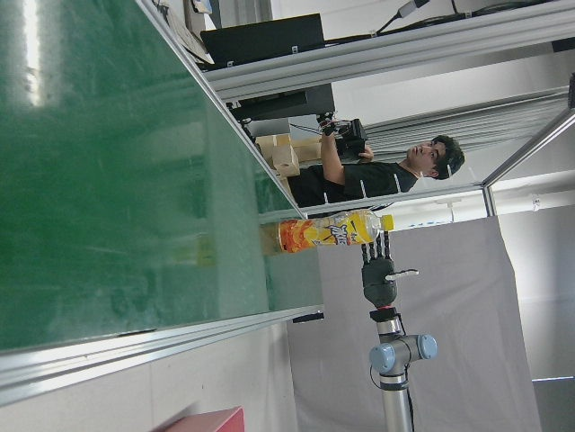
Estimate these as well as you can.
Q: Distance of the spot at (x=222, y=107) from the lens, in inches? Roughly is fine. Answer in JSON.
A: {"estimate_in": 20}
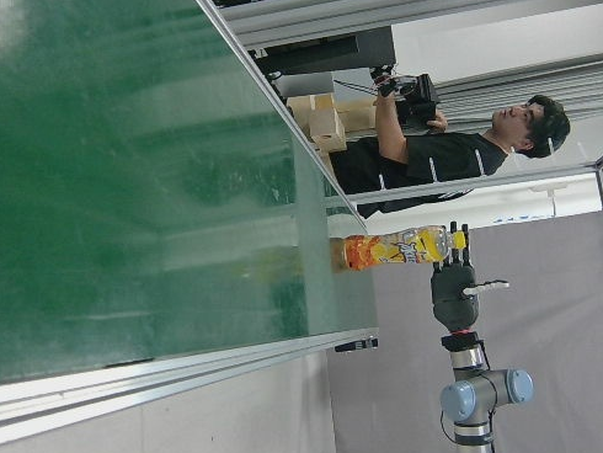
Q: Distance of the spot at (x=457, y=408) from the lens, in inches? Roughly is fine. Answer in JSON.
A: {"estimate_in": 46}
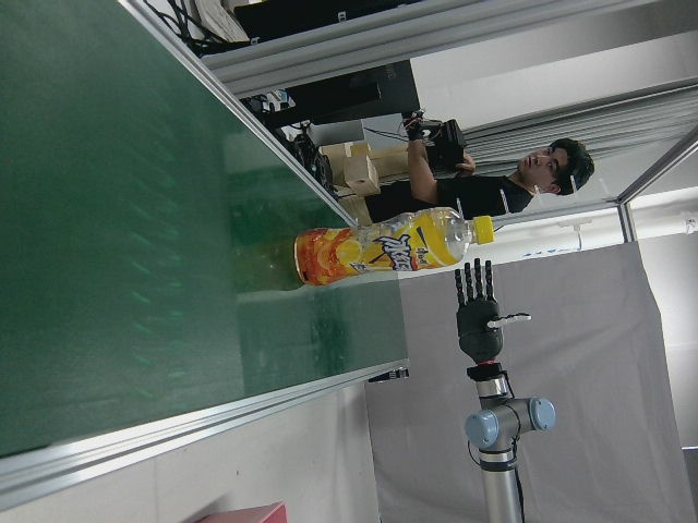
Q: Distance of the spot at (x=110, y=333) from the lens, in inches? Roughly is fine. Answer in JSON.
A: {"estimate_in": 10}
